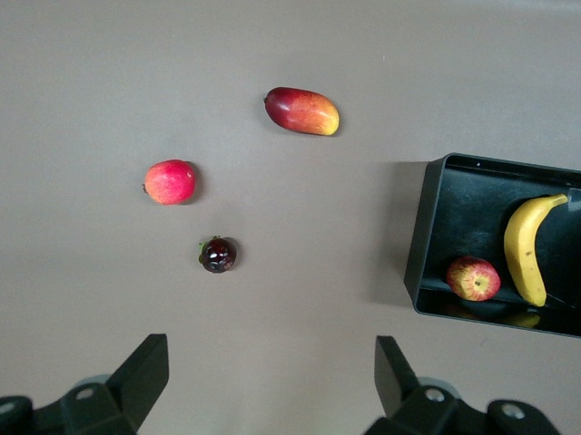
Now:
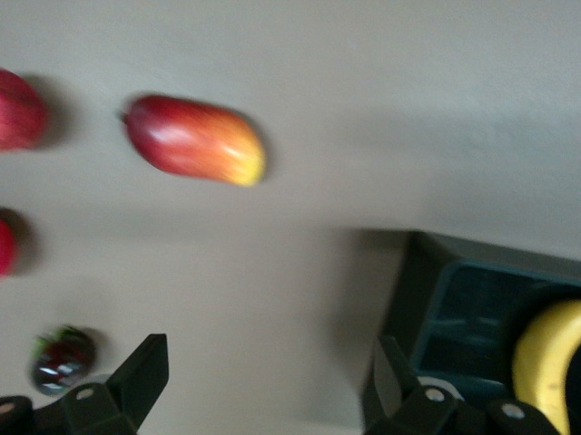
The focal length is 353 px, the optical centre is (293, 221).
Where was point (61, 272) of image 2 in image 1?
[216, 200]
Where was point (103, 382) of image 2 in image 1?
on the gripper
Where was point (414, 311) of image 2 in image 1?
[431, 198]
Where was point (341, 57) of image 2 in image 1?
[377, 64]
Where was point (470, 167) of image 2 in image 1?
[457, 120]
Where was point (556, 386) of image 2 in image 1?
[531, 252]
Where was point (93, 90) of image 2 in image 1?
[243, 91]
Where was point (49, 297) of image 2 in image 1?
[207, 217]
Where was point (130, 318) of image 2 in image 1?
[255, 228]
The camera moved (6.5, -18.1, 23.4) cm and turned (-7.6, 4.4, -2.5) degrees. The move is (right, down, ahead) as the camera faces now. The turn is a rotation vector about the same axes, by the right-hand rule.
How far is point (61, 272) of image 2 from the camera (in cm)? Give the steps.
Match in image 1: (216, 200)
Lens distortion: small
Corrected for the turn = (216, 200) rotated by (7.6, -4.4, 2.5) degrees = (187, 147)
Disparity in x = 187 - 61 = 126 px
Pixels from centre = 187 - 293 = -106 px
Depth = (focal length * move right - pixels from centre * move ahead) / disparity = (353 * 6.5 - (-106) * 23.4) / 126 = (2294.5 - (-2480.4)) / 126 = 4774.9 / 126 = 37.9 cm
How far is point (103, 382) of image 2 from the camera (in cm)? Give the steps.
Match in image 1: it moves with the camera, so can't triangulate
Depth by eye: about 11.5 cm
